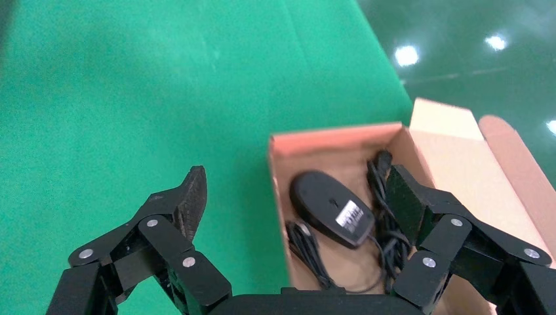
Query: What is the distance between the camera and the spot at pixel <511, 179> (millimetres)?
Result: 411 millimetres
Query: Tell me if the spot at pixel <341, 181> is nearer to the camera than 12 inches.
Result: Nope
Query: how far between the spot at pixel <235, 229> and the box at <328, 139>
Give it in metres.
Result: 0.16 metres
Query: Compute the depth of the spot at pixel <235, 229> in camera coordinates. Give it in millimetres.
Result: 332 millimetres
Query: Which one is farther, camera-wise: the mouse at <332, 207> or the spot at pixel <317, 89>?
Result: The spot at pixel <317, 89>
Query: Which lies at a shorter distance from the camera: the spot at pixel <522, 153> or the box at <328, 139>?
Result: The box at <328, 139>
